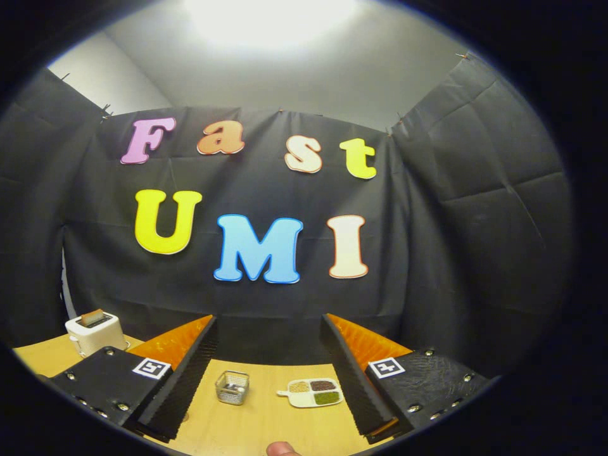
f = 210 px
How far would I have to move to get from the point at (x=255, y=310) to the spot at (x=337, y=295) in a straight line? Roughly 33.4 centimeters
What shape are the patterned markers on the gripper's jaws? Square
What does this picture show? A two-jawed gripper reaches over a wooden table holding a toaster, a small clear container and a divided tray, with black cloth behind it bearing colorful letters that spell "Fast UMI".
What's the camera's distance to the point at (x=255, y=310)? Roughly 72.2 centimeters
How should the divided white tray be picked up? Grip it by its handle or edge and keep it level so the contents don't spill.
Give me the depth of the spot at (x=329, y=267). Roughly 81.6 centimeters
